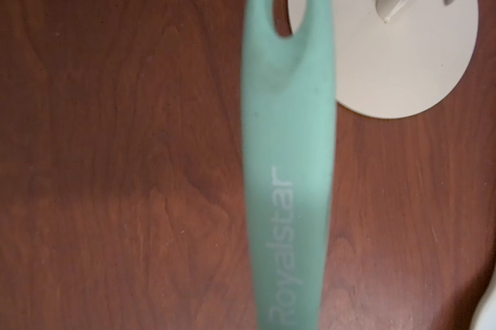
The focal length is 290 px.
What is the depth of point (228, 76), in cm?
18.7
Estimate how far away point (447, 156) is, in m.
0.213
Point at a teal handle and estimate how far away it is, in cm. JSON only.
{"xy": [288, 66], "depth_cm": 4.7}
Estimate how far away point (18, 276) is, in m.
0.171
